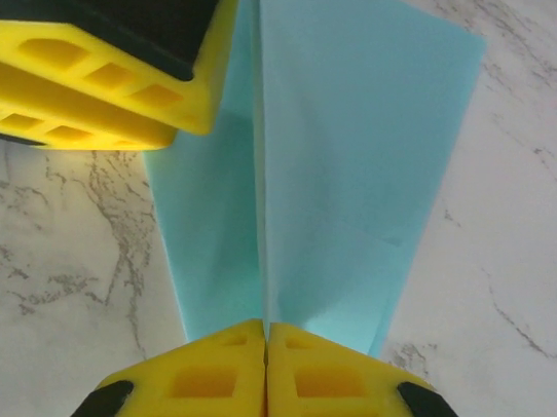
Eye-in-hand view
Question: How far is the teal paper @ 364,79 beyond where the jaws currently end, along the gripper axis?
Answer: 83 mm

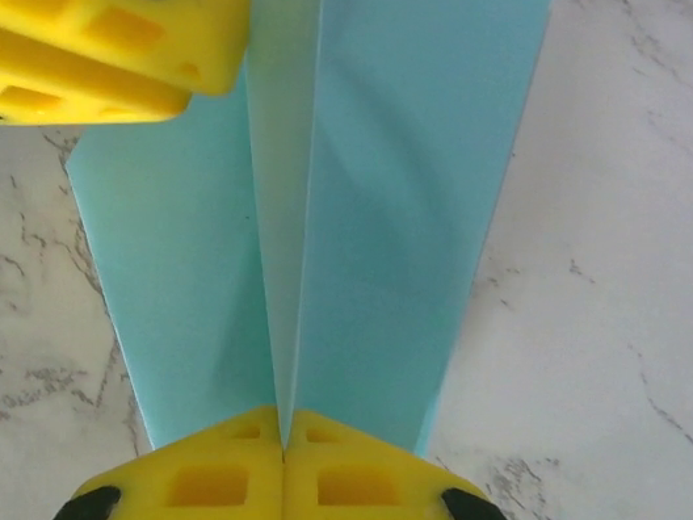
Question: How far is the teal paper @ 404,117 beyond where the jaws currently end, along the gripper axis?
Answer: 59 mm

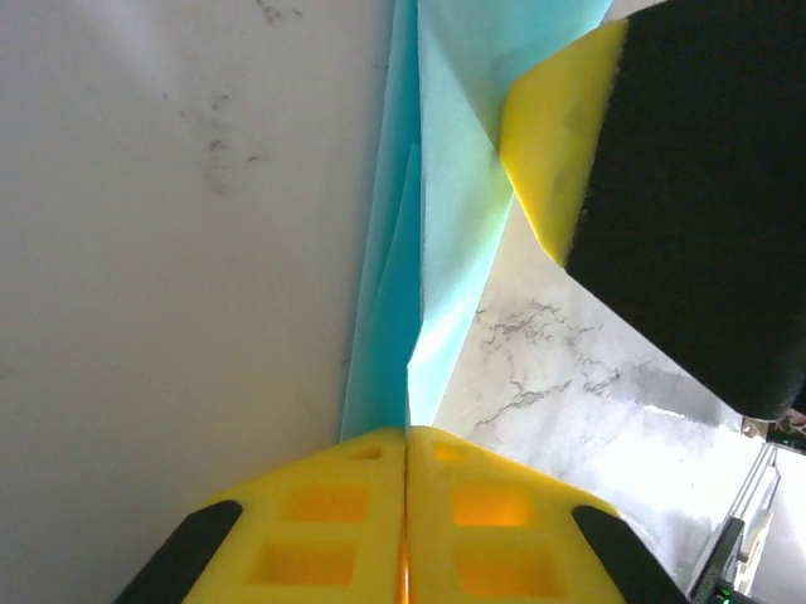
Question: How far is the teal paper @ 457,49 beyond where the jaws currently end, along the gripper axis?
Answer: 28 mm

